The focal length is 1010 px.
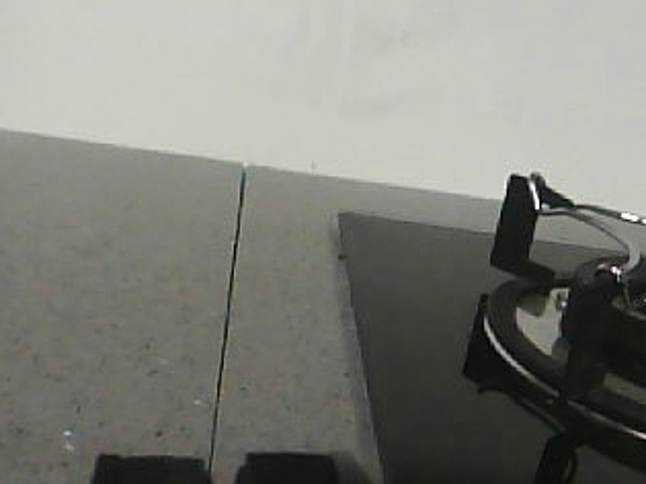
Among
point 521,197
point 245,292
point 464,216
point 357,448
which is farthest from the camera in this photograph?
point 464,216

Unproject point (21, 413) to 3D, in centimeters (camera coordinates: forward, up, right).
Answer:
(34.2, -5.9, -10.3)

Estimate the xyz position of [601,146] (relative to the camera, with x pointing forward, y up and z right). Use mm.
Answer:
(714, 64, 187)

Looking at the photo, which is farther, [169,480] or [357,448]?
[357,448]

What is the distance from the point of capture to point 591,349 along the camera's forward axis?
42.1 centimetres

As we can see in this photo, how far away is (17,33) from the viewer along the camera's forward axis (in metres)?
0.675

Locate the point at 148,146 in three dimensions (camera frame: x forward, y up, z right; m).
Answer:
(0.703, 0.067, -0.121)

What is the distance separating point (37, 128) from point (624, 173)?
0.403 meters

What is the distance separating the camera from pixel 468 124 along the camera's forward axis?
0.706m

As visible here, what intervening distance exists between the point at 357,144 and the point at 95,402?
385 mm

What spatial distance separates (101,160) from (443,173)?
23.4cm

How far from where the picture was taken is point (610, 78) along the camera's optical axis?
27.58 inches

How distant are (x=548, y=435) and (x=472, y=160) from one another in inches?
13.66

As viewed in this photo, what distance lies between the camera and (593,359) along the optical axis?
42.2 cm

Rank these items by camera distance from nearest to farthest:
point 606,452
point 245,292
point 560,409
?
point 606,452
point 560,409
point 245,292

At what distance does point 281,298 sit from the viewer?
1.579 ft

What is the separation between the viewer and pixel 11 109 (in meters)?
0.692

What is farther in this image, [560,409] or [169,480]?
[560,409]

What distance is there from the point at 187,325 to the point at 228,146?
28.7 centimetres

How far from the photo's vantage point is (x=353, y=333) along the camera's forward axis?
458mm

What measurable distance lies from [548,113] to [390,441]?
39.3 centimetres

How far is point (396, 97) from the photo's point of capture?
69.8 centimetres

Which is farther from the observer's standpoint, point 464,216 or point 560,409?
point 464,216
